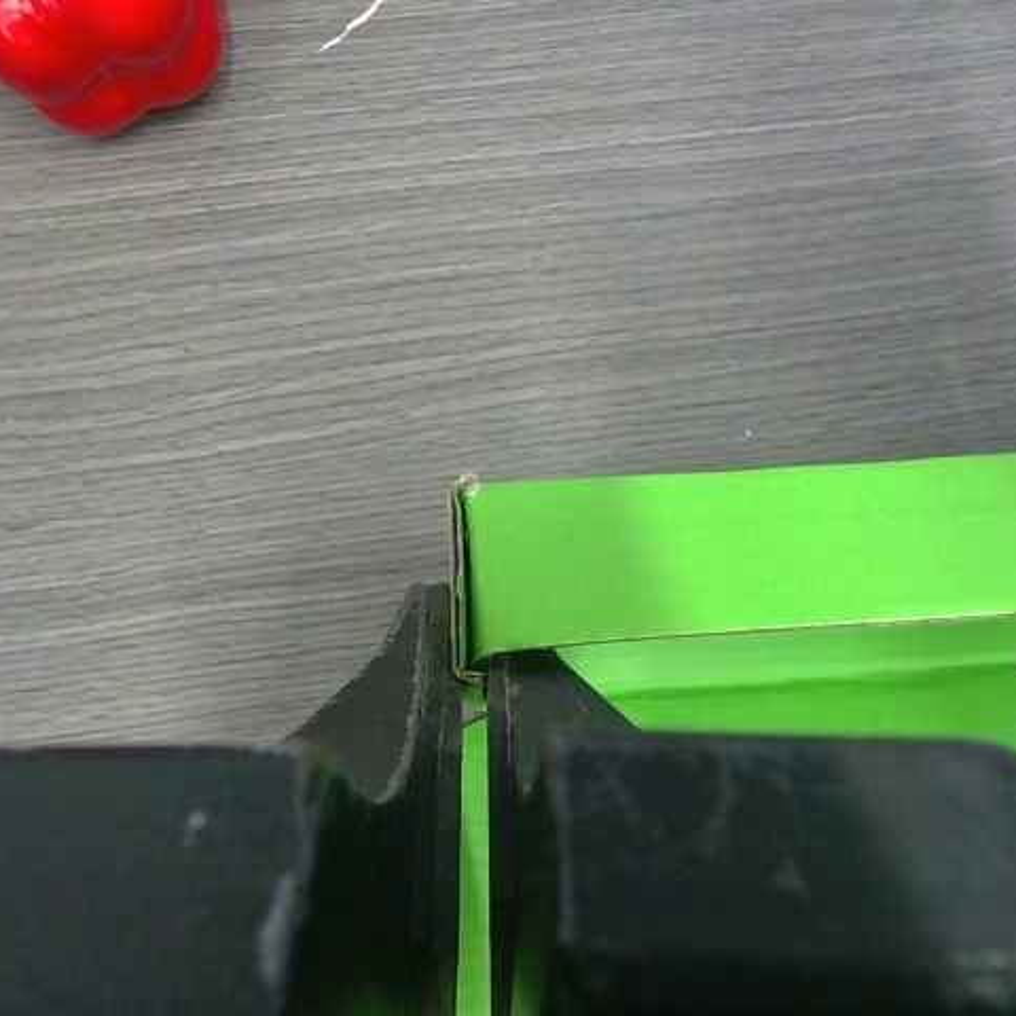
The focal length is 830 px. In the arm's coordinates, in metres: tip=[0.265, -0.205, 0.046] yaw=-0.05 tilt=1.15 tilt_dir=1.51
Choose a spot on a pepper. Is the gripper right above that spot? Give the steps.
Pepper: pixel (96, 64)
Going straight down, the gripper lands at: (472, 614)
Error right in the picture ≈ -0.081 m
Error up in the picture ≈ 0.116 m
Picture right, in the arm's axes = (cos(yaw), sin(yaw)) = (cos(-0.05), sin(-0.05)) = (0.999, -0.050)
Picture up, in the arm's axes = (-sin(yaw), cos(yaw)) = (0.050, 0.999)
Move = error right * picture right + error up * picture up = -0.081 * (0.999, -0.050) + 0.116 * (0.050, 0.999) = (-0.075, 0.120) m
New position = tip + move = (0.265, -0.205) + (-0.075, 0.120) = (0.190, -0.085) m
Distance to move = sqrt((-0.075)^2 + 0.120^2) = 0.142 m
Lined up (within 0.02 m)? 0.142 >= 0.02, so no
